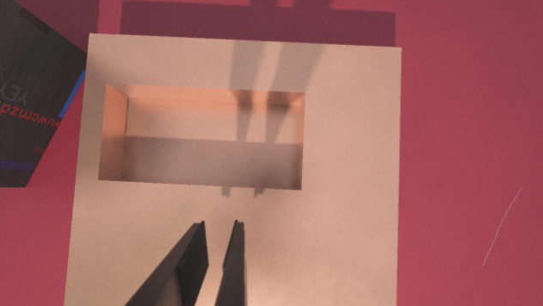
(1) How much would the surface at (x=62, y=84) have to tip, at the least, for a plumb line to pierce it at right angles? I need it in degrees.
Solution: 90
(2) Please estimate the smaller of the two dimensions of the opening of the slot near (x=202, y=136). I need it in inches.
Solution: 1.6
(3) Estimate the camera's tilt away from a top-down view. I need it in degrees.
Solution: 7
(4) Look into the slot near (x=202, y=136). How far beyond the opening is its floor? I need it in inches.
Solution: 0.7
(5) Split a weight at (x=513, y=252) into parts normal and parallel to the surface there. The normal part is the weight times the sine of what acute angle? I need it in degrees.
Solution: 90
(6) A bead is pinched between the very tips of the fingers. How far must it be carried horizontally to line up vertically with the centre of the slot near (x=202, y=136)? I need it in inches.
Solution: 1.6
